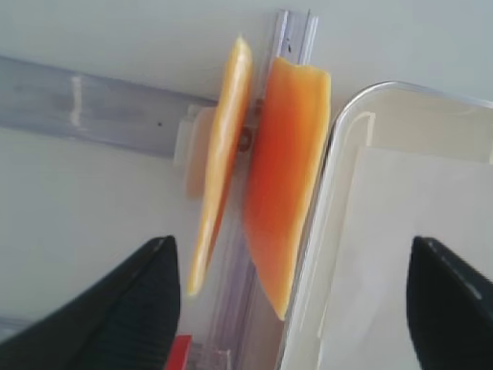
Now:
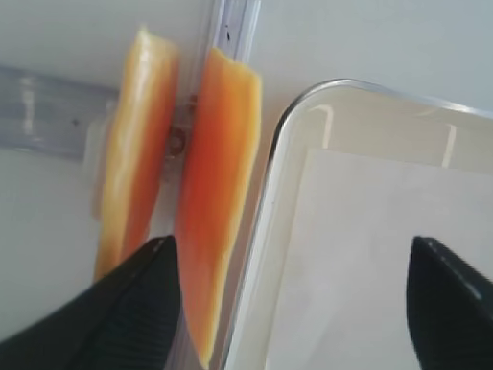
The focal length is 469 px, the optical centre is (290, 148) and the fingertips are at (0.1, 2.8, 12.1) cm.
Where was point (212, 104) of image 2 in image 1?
[279, 103]
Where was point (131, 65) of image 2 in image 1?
[232, 64]
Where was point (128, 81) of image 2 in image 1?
[228, 78]
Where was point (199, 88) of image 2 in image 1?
[265, 93]
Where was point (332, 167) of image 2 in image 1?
[380, 163]
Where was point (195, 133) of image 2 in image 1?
[261, 131]
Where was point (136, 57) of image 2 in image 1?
[236, 57]
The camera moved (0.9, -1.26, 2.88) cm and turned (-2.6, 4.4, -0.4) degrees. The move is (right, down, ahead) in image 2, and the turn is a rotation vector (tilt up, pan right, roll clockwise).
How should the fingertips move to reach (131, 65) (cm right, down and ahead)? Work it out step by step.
Match in image 1: (232, 64)
Lens distortion: small
Corrected for the turn = (232, 64) rotated by (2.6, -4.4, 0.4) degrees = (195, 40)
Shift in x = 195 - 131 = 64 px
Pixels from centre = 195 - 290 = -95 px
Depth = (focal length · move right - pixels from centre · move ahead) / shift = (469 · 0.9 - (-95) · 2.88) / 64 = (422.1 - (-273.6)) / 64 = 695.7 / 64 = 10.9 cm
Right of the camera = (x - centre x) · depth / focal length = (131 - 290) · 10.9 / 469 = -3.7 cm
Down from the camera = (y - centre y) · depth / focal length = (65 - 148) · 10.9 / 469 = -1.9 cm
Offset = (right, down, depth) - fingertips = (-3.7, -1.9, 10.9) - (0.1, 2.8, 12.1) = (-3.8, -4.7, -1.2) cm
Would the fingertips close on that exact spot? no
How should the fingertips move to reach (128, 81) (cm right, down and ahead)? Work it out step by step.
Match in image 1: (228, 78)
Lens distortion: small
Corrected for the turn = (228, 78) rotated by (2.6, -4.4, 0.4) degrees = (191, 54)
Shift in x = 191 - 128 = 63 px
Pixels from centre = 191 - 290 = -99 px
Depth = (focal length · move right - pixels from centre · move ahead) / shift = (469 · 0.9 - (-99) · 2.88) / 63 = (422.1 - (-285.12)) / 63 = 707.22 / 63 = 11.2 cm
Right of the camera = (x - centre x) · depth / focal length = (128 - 290) · 11.2 / 469 = -3.9 cm
Down from the camera = (y - centre y) · depth / focal length = (81 - 148) · 11.2 / 469 = -1.6 cm
Offset = (right, down, depth) - fingertips = (-3.9, -1.6, 11.2) - (0.1, 2.8, 12.1) = (-4.0, -4.4, -0.9) cm
Would the fingertips close on that exact spot? no
